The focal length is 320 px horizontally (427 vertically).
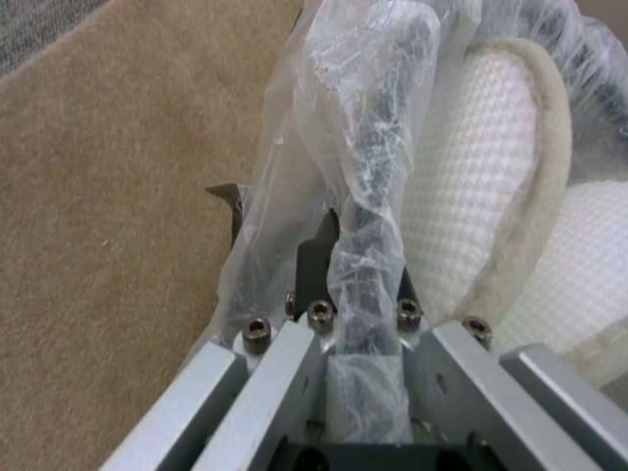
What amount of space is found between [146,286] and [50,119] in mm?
161

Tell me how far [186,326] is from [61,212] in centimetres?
14.5

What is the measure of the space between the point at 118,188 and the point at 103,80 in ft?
0.324

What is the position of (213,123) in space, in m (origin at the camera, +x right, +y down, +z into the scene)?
(-0.127, -0.108, 0.402)

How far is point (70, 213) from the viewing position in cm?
30.9

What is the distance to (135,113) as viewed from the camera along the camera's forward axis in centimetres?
35.9

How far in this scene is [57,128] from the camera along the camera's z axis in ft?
1.051

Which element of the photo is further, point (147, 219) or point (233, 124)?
point (233, 124)

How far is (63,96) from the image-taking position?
0.330 metres

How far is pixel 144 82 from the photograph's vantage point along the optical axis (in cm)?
37.3

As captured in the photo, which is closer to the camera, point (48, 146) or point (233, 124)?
point (48, 146)

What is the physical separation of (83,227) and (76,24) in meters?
0.182

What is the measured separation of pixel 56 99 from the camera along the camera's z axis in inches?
12.83

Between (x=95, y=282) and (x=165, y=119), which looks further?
(x=165, y=119)

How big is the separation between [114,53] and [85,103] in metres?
0.060

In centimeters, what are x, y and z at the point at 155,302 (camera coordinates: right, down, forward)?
(-16.2, 5.0, 32.4)

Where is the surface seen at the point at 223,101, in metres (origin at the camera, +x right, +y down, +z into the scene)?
(-0.119, -0.134, 0.416)

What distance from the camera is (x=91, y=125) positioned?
13.23 inches

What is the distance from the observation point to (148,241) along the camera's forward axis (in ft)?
1.102

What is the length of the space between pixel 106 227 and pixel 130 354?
10.0cm

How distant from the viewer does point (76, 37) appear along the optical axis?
35.0cm
